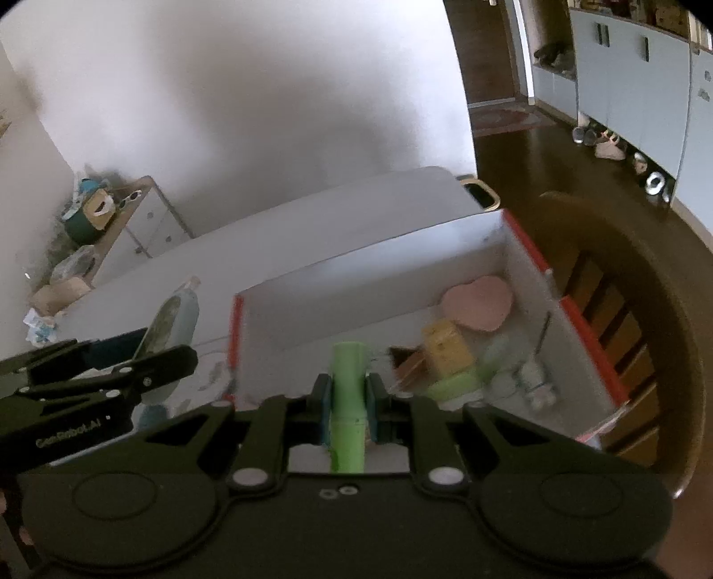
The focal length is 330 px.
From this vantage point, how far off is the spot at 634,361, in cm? Approximately 29.6 centimetres.
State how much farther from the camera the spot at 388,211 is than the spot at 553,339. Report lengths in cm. By about 25.5 centimetres.
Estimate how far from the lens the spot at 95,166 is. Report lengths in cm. 88.3 centimetres.
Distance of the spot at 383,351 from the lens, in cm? Looks like 32.5 centimetres.
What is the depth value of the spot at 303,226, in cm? Around 51.6 centimetres.
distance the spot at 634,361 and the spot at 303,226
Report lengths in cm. About 51.9 centimetres apart.
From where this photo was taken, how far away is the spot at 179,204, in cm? Maybe 110.9 centimetres.
